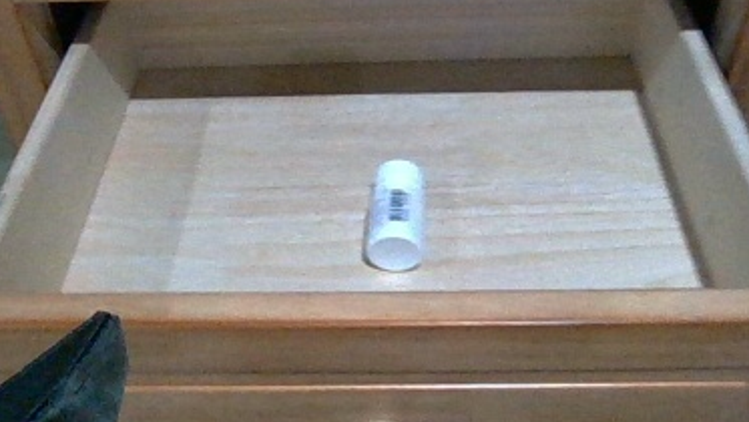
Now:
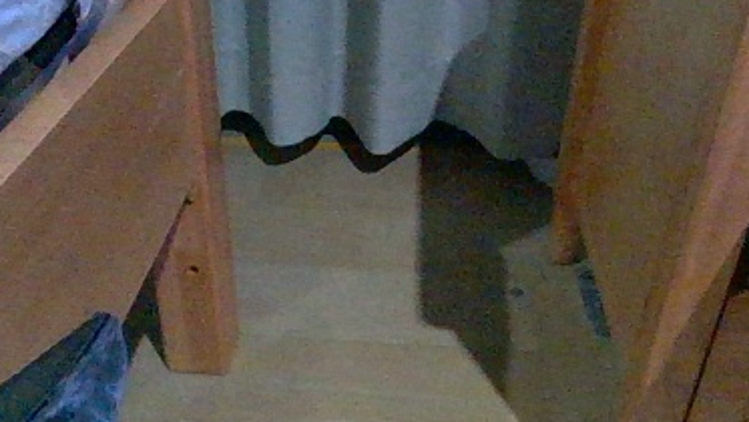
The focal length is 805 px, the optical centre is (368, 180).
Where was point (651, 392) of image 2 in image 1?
hidden
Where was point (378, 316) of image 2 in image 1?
hidden
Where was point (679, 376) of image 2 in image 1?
hidden
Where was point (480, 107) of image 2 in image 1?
out of view
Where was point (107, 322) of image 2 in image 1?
on the gripper
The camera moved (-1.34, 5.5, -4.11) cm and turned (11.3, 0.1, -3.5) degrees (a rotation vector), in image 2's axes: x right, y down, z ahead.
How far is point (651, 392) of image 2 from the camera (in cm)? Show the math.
Match in image 1: hidden, so can't triangulate
Depth by eye ≈ 54.9 cm
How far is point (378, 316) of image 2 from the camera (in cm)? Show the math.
Match in image 1: hidden, so can't triangulate
Depth by eye ≈ 85.2 cm
